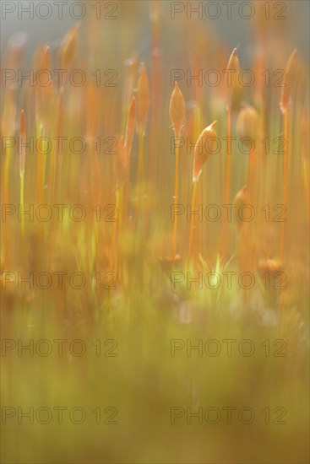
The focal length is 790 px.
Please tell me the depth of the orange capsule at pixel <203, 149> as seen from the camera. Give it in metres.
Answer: ~0.086 m
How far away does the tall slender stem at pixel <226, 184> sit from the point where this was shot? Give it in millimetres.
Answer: ~88 mm
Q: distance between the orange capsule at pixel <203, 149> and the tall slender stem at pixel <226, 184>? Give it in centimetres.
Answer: ~0.5 cm
